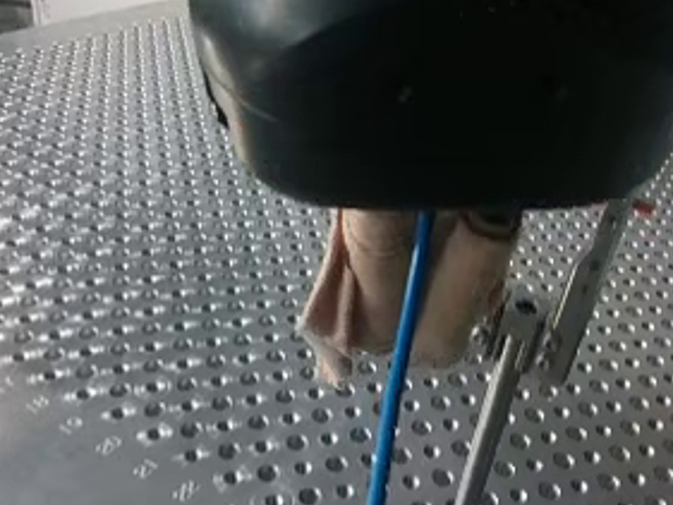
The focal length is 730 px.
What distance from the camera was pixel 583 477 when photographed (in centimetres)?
30.2

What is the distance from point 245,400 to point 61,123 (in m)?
0.33

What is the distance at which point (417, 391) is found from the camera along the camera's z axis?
13.36 inches

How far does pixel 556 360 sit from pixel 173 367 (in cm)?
20.0

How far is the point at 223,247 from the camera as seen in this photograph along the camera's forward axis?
1.420 feet

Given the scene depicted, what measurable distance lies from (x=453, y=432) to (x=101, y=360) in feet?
0.54

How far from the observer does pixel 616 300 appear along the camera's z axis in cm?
42.3

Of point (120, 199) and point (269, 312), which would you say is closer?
point (269, 312)

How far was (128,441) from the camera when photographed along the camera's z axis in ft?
0.98

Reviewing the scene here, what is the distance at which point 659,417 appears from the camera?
33.9 centimetres

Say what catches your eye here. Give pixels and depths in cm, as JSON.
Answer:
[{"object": "clip", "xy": [578, 302], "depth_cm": 18.2}, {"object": "post", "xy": [487, 429], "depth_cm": 21.5}]

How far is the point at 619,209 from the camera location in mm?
162

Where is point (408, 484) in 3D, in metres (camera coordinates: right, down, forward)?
(0.030, 0.096, 0.298)

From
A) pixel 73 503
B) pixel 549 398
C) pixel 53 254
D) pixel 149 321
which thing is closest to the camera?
pixel 73 503

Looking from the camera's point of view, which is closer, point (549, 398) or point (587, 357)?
point (549, 398)

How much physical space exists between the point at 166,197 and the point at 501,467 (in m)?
0.28

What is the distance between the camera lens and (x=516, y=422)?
32.8cm

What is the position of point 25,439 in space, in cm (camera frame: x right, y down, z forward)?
(-12.4, 7.5, 29.6)
